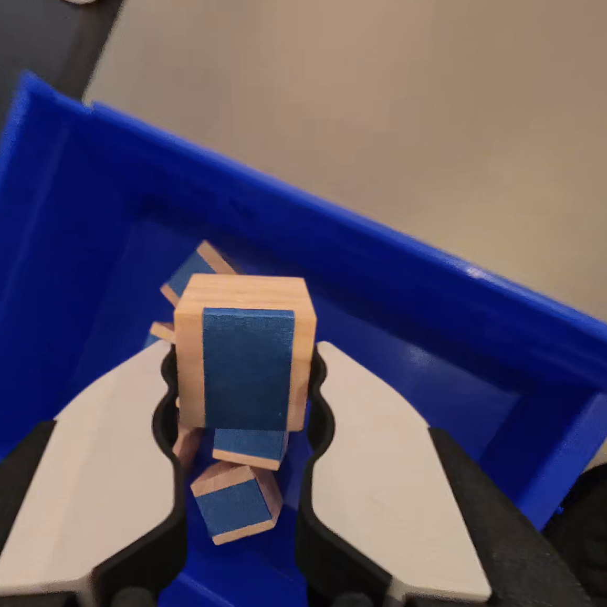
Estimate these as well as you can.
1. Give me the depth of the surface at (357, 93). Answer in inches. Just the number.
10.8
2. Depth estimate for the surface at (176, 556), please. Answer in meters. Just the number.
0.065
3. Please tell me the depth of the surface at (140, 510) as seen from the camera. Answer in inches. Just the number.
2.5
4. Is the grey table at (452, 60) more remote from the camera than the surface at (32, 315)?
yep
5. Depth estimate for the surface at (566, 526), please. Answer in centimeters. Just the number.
23.3
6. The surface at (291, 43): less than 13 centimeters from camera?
nope
